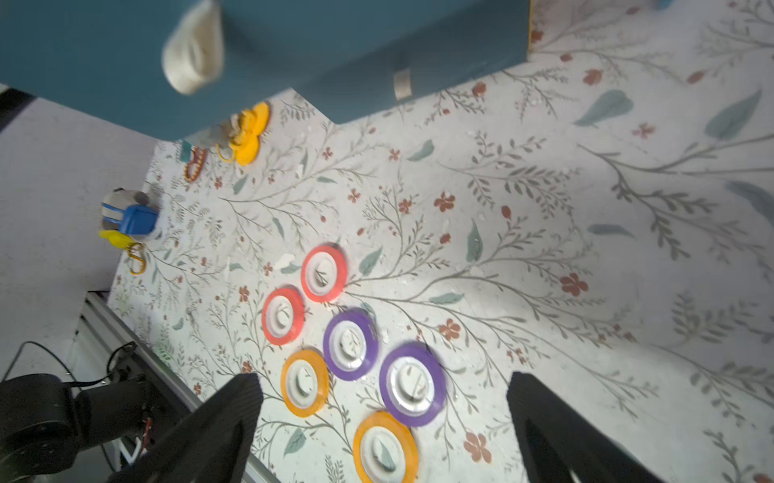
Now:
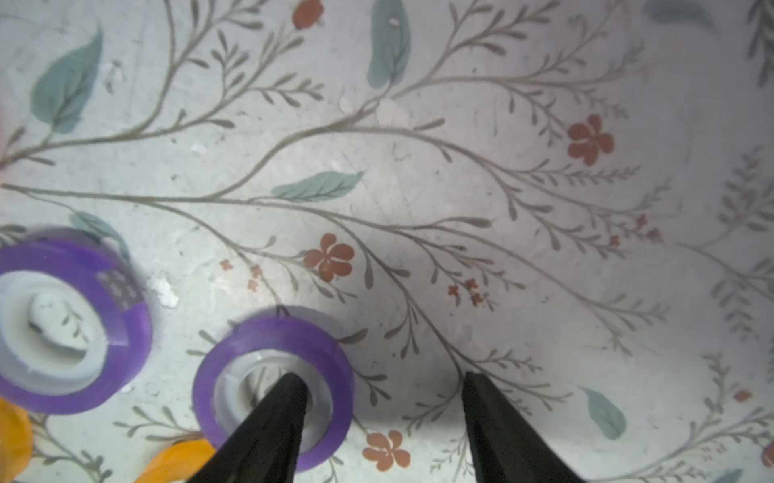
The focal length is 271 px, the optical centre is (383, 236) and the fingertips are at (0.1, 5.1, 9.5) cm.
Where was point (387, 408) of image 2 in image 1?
[477, 416]
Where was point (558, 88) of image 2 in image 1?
[551, 262]
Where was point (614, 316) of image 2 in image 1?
[615, 385]
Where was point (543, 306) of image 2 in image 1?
[563, 370]
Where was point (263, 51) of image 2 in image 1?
[429, 251]
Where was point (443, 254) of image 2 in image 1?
[502, 334]
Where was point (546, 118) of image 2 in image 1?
[547, 274]
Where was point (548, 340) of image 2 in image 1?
[571, 393]
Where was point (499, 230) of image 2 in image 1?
[531, 325]
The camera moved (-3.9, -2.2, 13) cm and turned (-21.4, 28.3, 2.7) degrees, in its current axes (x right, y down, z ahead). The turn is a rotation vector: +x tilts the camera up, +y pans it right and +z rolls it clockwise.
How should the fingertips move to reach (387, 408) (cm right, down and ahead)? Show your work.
In image 1: (477, 416)
Lens distortion: small
Without the rotation = (477, 416) rotated by (21.4, -28.3, -2.7) degrees = (339, 288)
Disparity in y = 288 - 408 = -120 px
Pixels from centre = 288 - 236 = 52 px
Depth = (focal length * move down - pixels from centre * move ahead) / disparity = (271 * (-2.2) - 52 * 13) / (-120) = (-596.2 - 676) / (-120) = -1272.2 / (-120) = 10.6 cm
Right of the camera: about 0.1 cm
Down from the camera: about 6.3 cm
From the fingertips = (right, down, depth) - fingertips = (0.1, 6.3, 10.6) - (0.1, 5.1, 9.5) = (0.0, 1.2, 1.1) cm
Between the fingers? maybe
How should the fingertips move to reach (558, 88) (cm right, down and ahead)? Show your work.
In image 1: (551, 262)
Lens distortion: small
Without the rotation = (551, 262) rotated by (21.4, -28.3, -2.7) degrees = (400, 156)
Disparity in x = 400 - 558 = -158 px
Pixels from centre = 400 - 383 = 17 px
Depth = (focal length * move right - pixels from centre * move ahead) / disparity = (271 * (-3.9) - 17 * 13) / (-158) = (-1056.9 - 221) / (-158) = -1277.9 / (-158) = 8.1 cm
Right of the camera: about 5.3 cm
Down from the camera: about -4.1 cm
From the fingertips = (right, down, depth) - fingertips = (5.3, -4.1, 8.1) - (0.1, 5.1, 9.5) = (5.2, -9.2, -1.4) cm
Between the fingers? no
